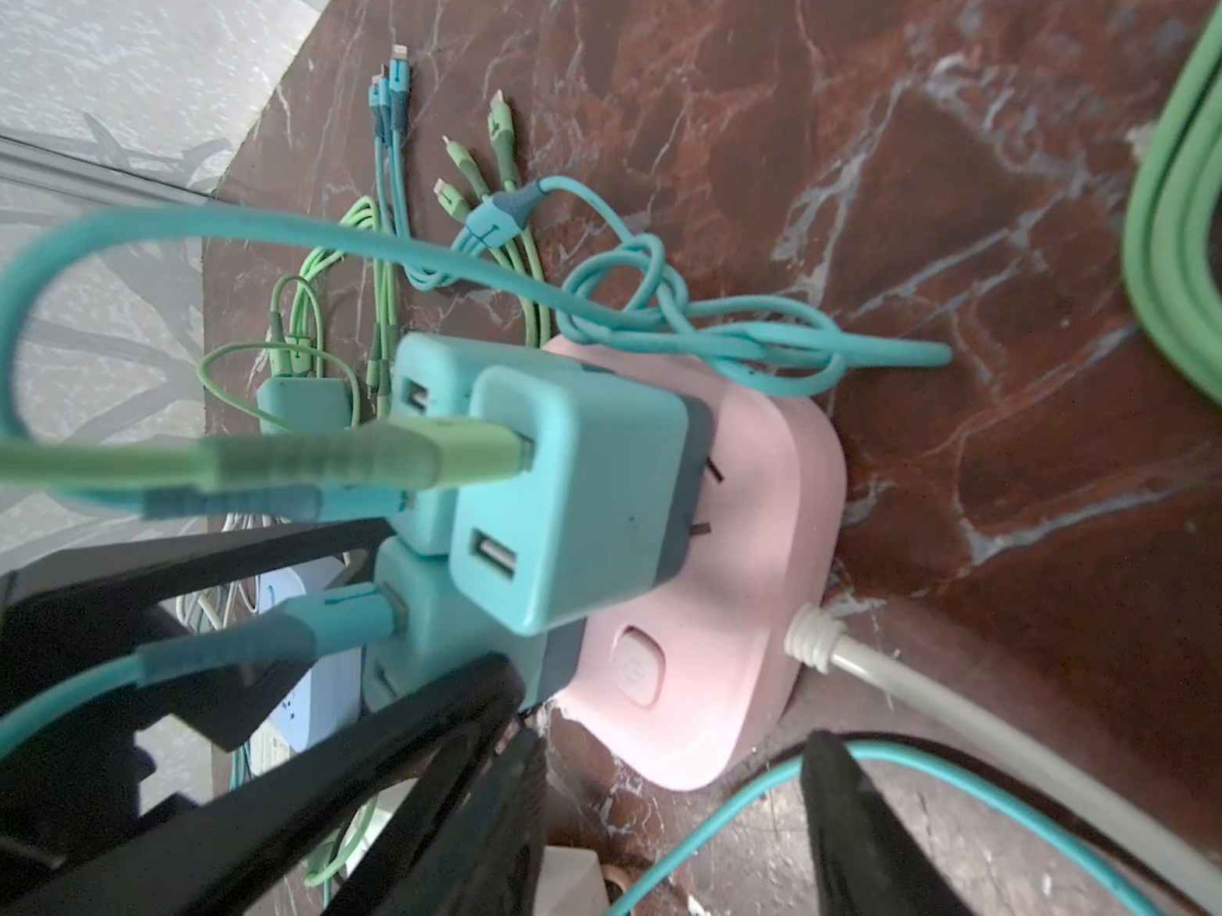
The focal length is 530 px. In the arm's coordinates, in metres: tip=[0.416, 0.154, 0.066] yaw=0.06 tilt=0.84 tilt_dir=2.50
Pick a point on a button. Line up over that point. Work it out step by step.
Button: pixel (638, 666)
Going straight down, the gripper lands at: (738, 702)
Offset right in the image ≈ -0.027 m
Offset up in the image ≈ 0.003 m
Image right, in the arm's axes = (cos(yaw), sin(yaw)) = (cos(0.06), sin(0.06)) = (0.998, 0.060)
Image up, in the arm's axes = (-sin(yaw), cos(yaw)) = (-0.060, 0.998)
Move = offset right * image right + offset up * image up = -0.027 * (0.998, 0.060) + 0.003 * (-0.060, 0.998) = (-0.027, 0.001) m
Goal = tip + move = (0.416, 0.154) + (-0.027, 0.001) = (0.389, 0.155) m
Distance to move = sqrt((-0.027)^2 + 0.001^2) = 0.027 m
Lined up before moving (within 0.02 m)? 0.027 >= 0.02, so no
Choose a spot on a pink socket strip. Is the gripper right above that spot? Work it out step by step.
Pink socket strip: pixel (747, 483)
Going straight down, the gripper lands at: (738, 702)
Offset right in the image ≈ 0.005 m
Offset up in the image ≈ 0.045 m
Image right, in the arm's axes = (cos(yaw), sin(yaw)) = (cos(0.06), sin(0.06)) = (0.998, 0.060)
Image up, in the arm's axes = (-sin(yaw), cos(yaw)) = (-0.060, 0.998)
Move = offset right * image right + offset up * image up = 0.005 * (0.998, 0.060) + 0.045 * (-0.060, 0.998) = (0.002, 0.045) m
Goal = tip + move = (0.416, 0.154) + (0.002, 0.045) = (0.418, 0.199) m
Distance to move = sqrt(0.002^2 + 0.045^2) = 0.045 m
Lined up (within 0.02 m)? 0.045 >= 0.02, so no
